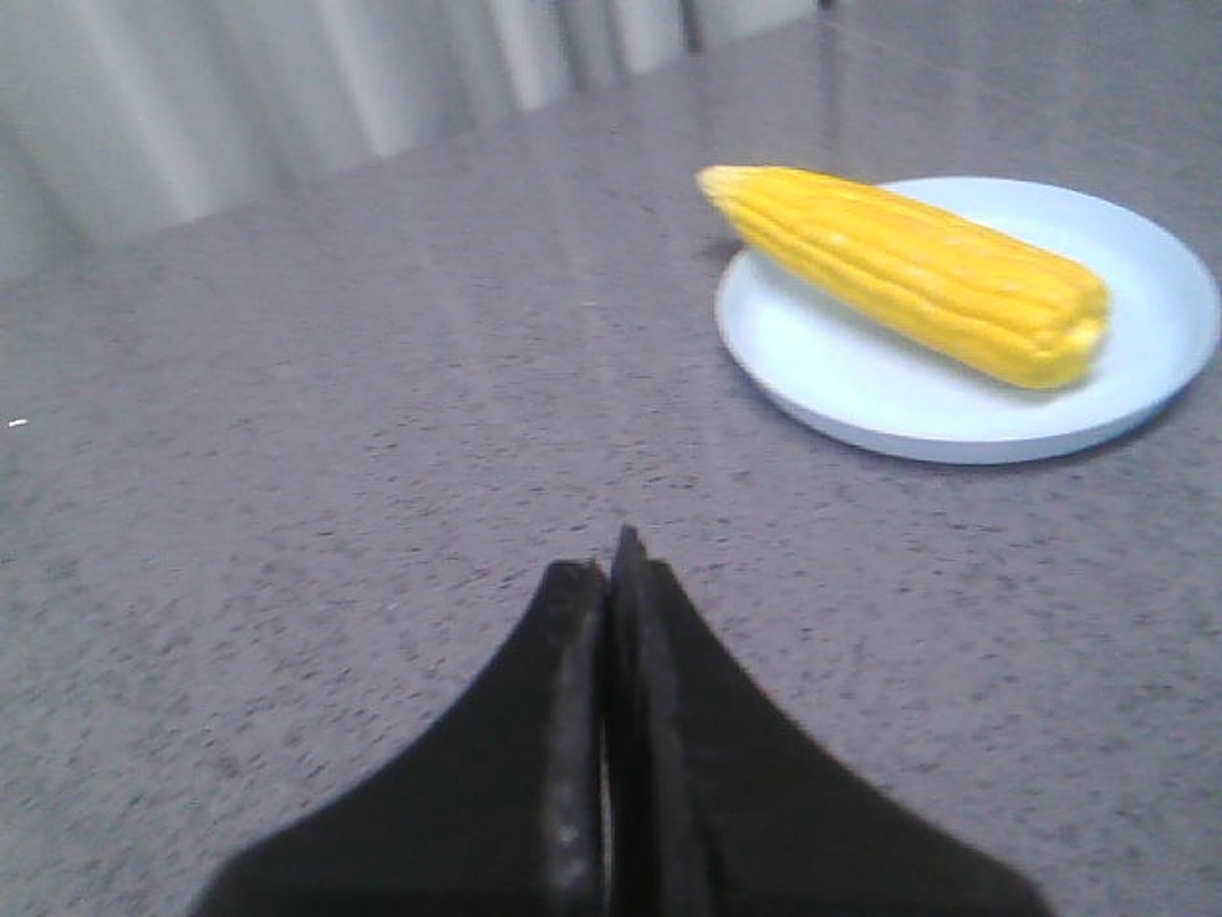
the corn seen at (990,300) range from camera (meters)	0.33
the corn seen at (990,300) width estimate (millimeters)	48
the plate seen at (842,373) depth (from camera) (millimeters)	372
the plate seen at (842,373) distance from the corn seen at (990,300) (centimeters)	6
